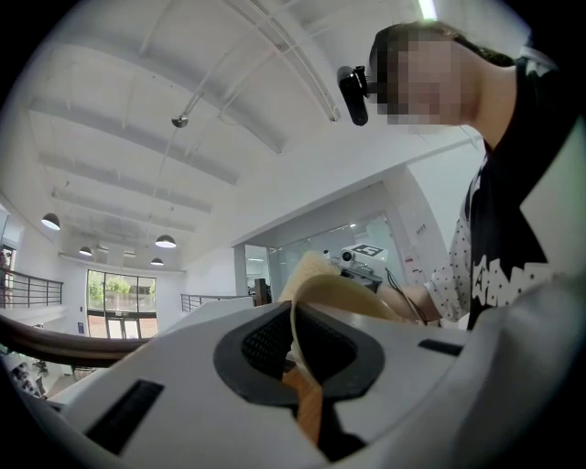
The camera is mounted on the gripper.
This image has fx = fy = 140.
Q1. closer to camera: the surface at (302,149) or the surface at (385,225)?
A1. surface at (302,149)

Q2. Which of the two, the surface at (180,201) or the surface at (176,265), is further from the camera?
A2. surface at (176,265)

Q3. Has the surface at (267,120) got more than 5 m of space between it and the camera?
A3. no

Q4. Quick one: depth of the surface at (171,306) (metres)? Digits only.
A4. 4.74

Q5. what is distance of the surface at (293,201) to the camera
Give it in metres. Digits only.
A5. 2.17

